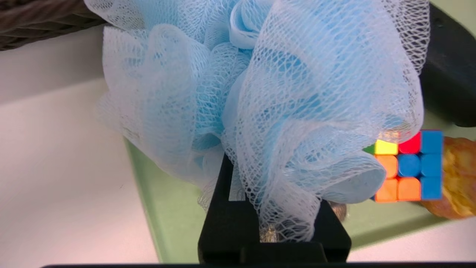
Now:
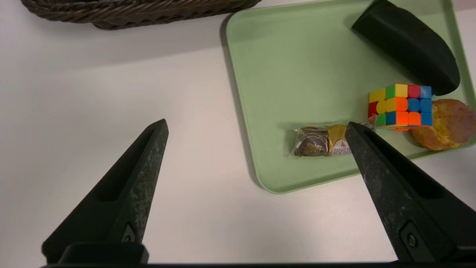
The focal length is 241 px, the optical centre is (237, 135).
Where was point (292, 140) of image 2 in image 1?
hidden
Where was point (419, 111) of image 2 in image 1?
[418, 175]
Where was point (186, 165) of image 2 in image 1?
[67, 256]
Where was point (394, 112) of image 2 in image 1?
hidden
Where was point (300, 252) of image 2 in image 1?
out of view
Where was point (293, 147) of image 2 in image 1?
hidden
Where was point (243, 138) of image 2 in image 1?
[147, 213]
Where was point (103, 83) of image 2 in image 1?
out of view
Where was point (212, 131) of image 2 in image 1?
[100, 205]
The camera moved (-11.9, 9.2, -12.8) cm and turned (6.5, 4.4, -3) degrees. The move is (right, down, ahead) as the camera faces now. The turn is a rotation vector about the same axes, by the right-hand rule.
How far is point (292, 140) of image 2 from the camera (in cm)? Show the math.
In image 1: hidden, so can't triangulate
Depth ≈ 35.2 cm
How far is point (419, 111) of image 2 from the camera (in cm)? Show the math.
In image 1: (418, 175)
Lens distortion: small
Without the rotation = (418, 175) rotated by (-6.5, -4.4, 3) degrees = (392, 210)
Parallax in y = 210 − 111 = 99 px
Pixels from centre = 210 − 135 = 75 px
Depth = (focal length × move down − pixels from centre × move ahead) / parallax = (241 × 9.2 − 75 × (-12.8)) / 99 = (2217.2 − (-960)) / 99 = 3177.2 / 99 = 32.1 cm
